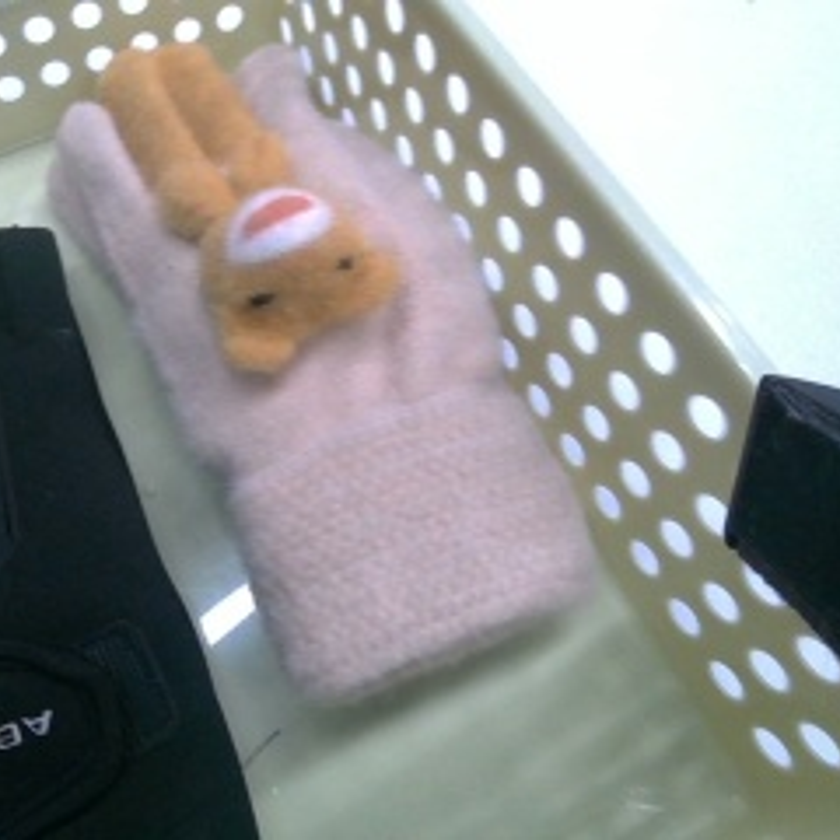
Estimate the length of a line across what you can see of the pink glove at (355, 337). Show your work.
Real size ~ 7.6 cm
Endpoints: (184, 424), (475, 278)
Size in pixels = sqrt((475 - 184)**2 + (424 - 278)**2) = 326 px
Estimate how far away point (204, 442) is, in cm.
16.9
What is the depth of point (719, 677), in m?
0.165
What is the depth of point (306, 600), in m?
0.152
